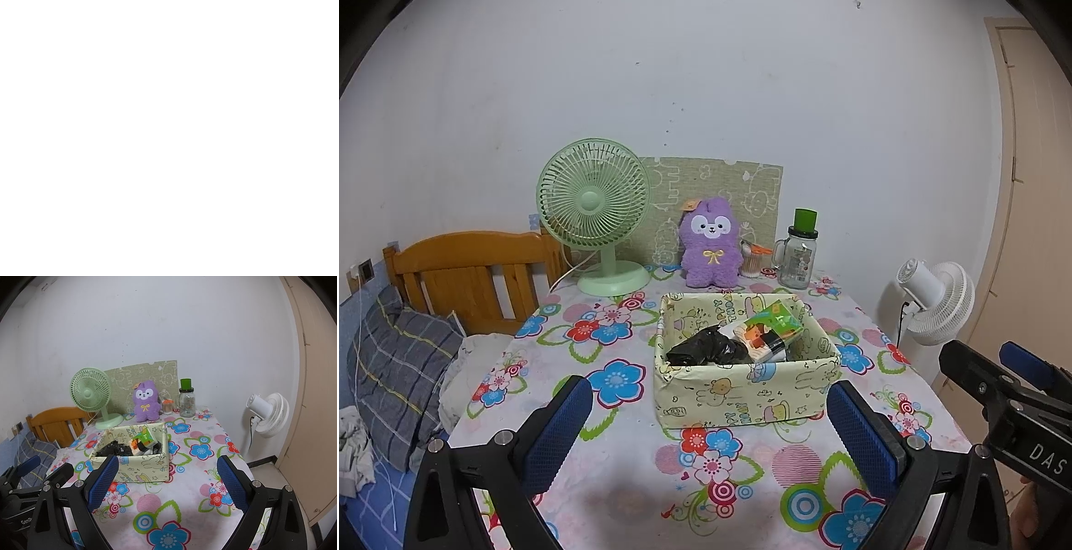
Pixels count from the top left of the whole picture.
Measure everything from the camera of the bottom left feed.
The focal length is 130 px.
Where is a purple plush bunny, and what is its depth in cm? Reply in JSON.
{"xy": [146, 402], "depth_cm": 63.3}
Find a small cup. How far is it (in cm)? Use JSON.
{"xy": [167, 406], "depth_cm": 68.6}
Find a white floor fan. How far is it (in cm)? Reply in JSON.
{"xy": [267, 415], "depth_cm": 58.3}
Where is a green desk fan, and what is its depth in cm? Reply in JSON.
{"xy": [93, 396], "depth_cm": 50.3}
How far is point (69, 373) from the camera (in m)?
0.644
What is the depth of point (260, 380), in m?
0.692
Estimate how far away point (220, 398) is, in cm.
75.2
